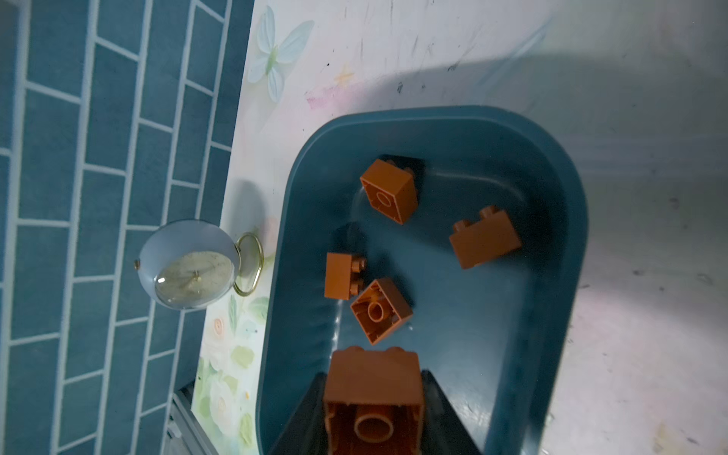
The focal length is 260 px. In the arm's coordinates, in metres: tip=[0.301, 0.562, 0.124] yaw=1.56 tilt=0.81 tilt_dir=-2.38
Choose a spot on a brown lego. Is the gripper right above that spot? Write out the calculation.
Brown lego: at (367, 410)
Where the gripper would land: (367, 383)
Error right in the image ≈ 0.010 m
Error up in the image ≈ 0.000 m
Image right, in the arm's axes = (cos(yaw), sin(yaw)) = (cos(1.56), sin(1.56)) = (0.011, 1.000)
Image up, in the arm's axes = (-sin(yaw), cos(yaw)) = (-1.000, 0.011)
Move = error right × image right + error up × image up = 0.010 × (0.011, 1.000) + 0.000 × (-1.000, 0.011) = (0.000, 0.010) m
New position = tip + move = (0.301, 0.562) + (0.000, 0.010) = (0.301, 0.572) m
Length of the move = √(0.000² + 0.010²) = 0.010 m
Lined up (within 0.02 m)? 0.010 < 0.02, so yes
